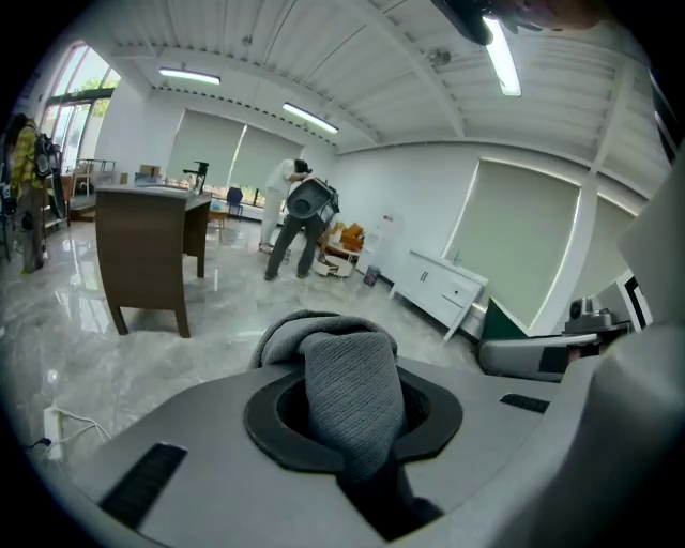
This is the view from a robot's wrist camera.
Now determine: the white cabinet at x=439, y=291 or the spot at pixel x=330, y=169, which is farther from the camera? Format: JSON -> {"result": "spot at pixel x=330, y=169"}
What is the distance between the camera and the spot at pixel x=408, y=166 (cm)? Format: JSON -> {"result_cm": 268.0}
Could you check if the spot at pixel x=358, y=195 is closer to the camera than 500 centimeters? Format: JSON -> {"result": true}
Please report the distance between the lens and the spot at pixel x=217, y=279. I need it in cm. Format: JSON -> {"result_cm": 125.6}
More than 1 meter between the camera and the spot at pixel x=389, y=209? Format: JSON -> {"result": true}
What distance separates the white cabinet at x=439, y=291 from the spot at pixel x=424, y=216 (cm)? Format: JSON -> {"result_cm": 137.8}
